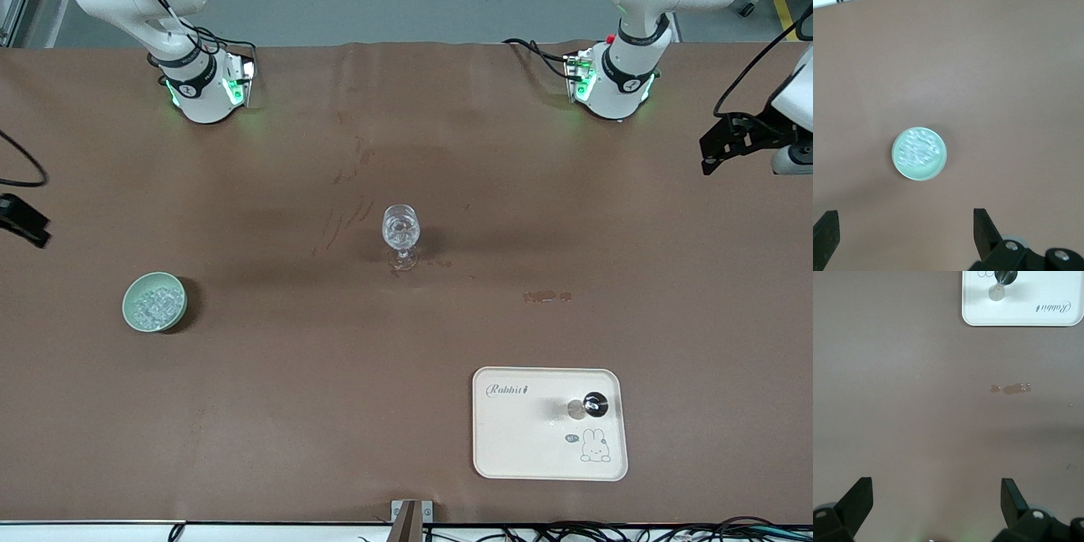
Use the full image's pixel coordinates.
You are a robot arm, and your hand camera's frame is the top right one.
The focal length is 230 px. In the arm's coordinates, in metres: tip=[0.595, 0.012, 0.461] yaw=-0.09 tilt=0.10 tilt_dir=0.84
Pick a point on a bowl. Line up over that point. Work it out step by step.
Bowl: at (937, 167)
Spot straight below the gripper: (906, 146)
Offset right in the image ≈ 0.078 m
Offset up in the image ≈ -0.053 m
Image right, in the arm's axes = (cos(yaw), sin(yaw)) = (cos(-0.09), sin(-0.09)) = (0.996, -0.090)
Image up, in the arm's axes = (-sin(yaw), cos(yaw)) = (0.090, 0.996)
Move = offset right × image right + offset up × image up = 0.078 × (0.996, -0.090) + (-0.053) × (0.090, 0.996) = (0.073, -0.060) m
Goal = tip + move = (0.595, 0.012) + (0.073, -0.060) = (0.668, -0.048) m
Distance to move = √(0.073² + (-0.060)²) = 0.094 m
Lined up before the move (within 0.02 m)? 0.094 ≥ 0.02, so no
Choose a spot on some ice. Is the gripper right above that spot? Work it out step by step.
Ice: at (919, 150)
Spot straight below the gripper: (906, 146)
Offset right in the image ≈ 0.034 m
Offset up in the image ≈ -0.010 m
Image right, in the arm's axes = (cos(yaw), sin(yaw)) = (cos(-0.09), sin(-0.09)) = (0.996, -0.090)
Image up, in the arm's axes = (-sin(yaw), cos(yaw)) = (0.090, 0.996)
Move = offset right × image right + offset up × image up = 0.034 × (0.996, -0.090) + (-0.010) × (0.090, 0.996) = (0.033, -0.013) m
Goal = tip + move = (0.595, 0.012) + (0.033, -0.013) = (0.628, -0.001) m
Distance to move = √(0.033² + (-0.013)²) = 0.035 m
Lined up (within 0.02 m)? 0.035 ≥ 0.02, so no
